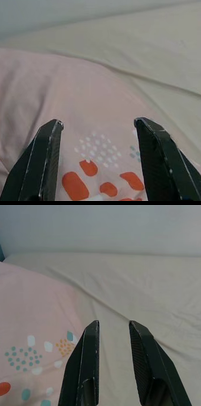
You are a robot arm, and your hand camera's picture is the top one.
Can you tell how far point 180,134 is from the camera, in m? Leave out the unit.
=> 0.569
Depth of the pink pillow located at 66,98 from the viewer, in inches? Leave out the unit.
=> 15.9
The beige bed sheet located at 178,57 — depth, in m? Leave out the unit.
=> 0.797
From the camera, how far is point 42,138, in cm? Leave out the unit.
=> 9.0
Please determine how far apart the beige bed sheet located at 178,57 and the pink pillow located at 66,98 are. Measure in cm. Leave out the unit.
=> 51.9
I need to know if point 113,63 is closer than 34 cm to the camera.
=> no
